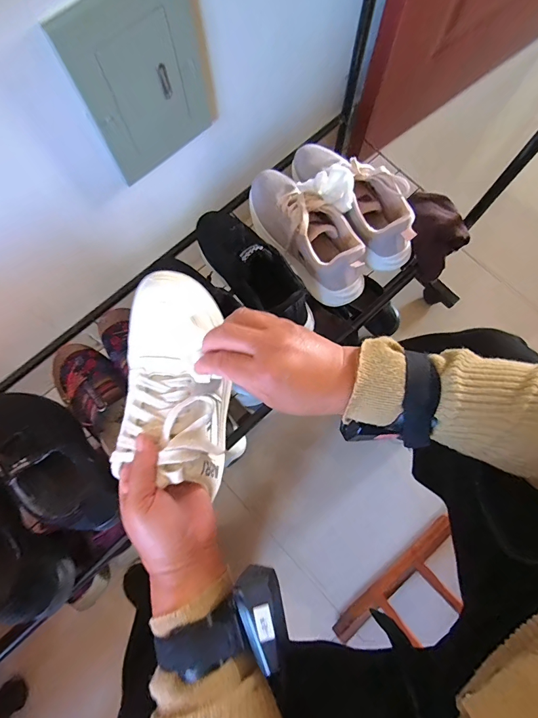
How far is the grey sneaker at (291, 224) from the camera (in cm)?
55.4
